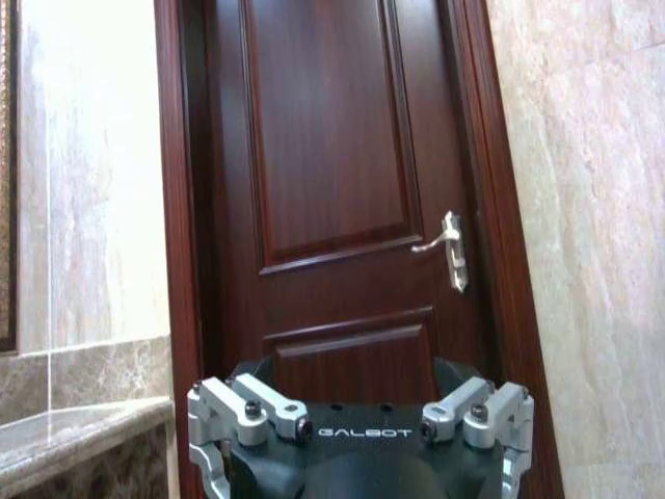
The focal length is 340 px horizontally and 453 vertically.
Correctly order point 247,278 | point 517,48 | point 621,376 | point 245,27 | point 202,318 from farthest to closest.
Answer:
point 245,27
point 247,278
point 202,318
point 517,48
point 621,376

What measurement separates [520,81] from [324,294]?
0.60 m

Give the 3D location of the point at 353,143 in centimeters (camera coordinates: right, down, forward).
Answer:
(4.5, -22.4, 93.1)

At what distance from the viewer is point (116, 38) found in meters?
1.02

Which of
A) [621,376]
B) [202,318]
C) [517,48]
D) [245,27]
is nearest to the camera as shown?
[621,376]

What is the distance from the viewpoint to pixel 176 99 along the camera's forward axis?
3.053 feet

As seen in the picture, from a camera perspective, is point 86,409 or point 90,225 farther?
point 90,225

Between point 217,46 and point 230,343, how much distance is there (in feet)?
2.25

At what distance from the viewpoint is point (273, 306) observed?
935mm

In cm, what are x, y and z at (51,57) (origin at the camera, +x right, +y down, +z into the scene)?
(-89.4, -45.6, 105.2)

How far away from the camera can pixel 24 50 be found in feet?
3.34

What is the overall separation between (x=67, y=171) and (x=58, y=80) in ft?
0.74

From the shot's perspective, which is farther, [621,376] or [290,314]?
[290,314]

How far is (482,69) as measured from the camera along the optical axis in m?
0.76

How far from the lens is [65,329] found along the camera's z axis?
37.22 inches

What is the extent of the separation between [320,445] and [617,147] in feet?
2.78

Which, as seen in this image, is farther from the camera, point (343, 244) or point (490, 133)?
point (343, 244)

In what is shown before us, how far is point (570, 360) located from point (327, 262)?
0.57m

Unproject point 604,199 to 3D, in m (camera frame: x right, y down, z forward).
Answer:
(0.551, -0.083, 0.695)

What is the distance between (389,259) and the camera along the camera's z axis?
88.0cm

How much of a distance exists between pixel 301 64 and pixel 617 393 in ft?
3.14

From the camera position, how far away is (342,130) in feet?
3.09

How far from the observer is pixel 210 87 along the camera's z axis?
1.04 m
